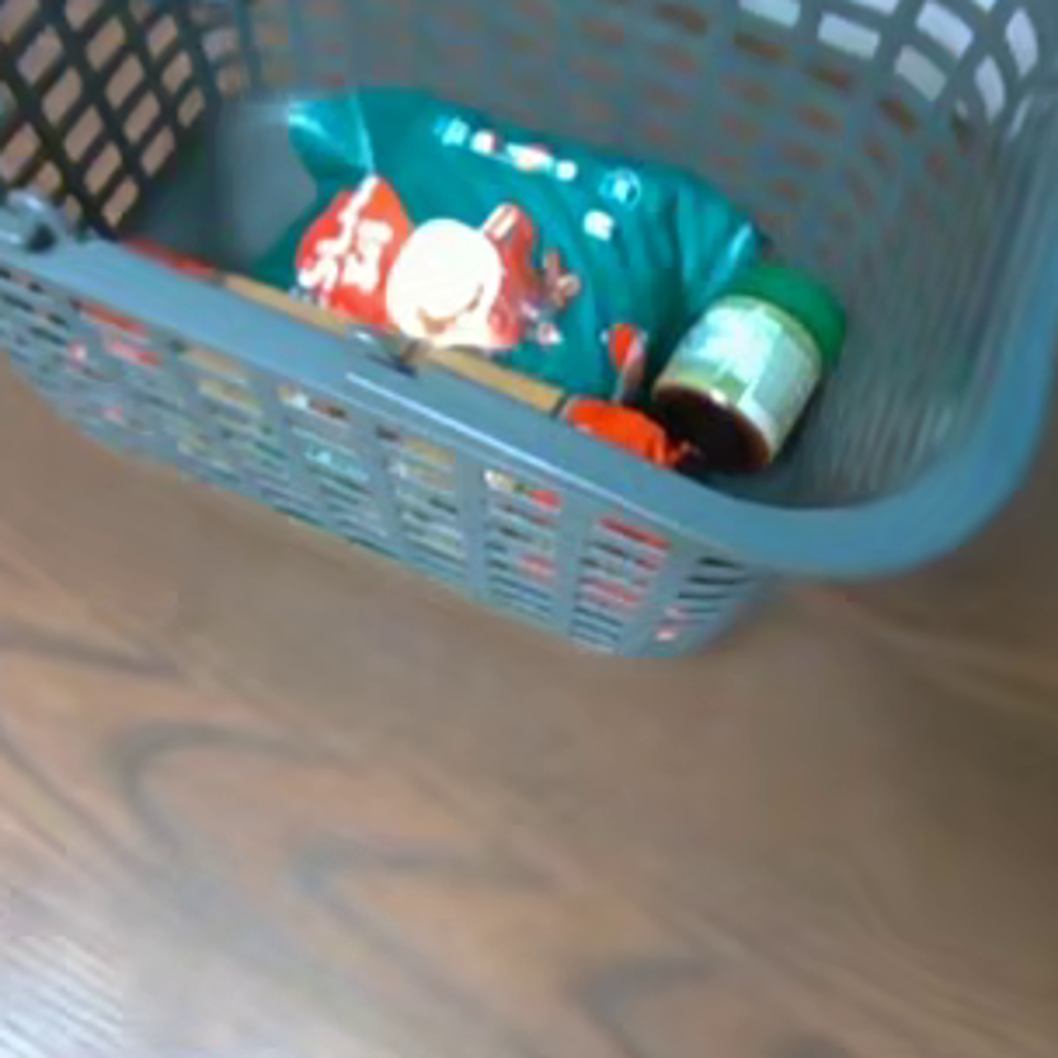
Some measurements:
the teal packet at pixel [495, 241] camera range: 51.7 cm
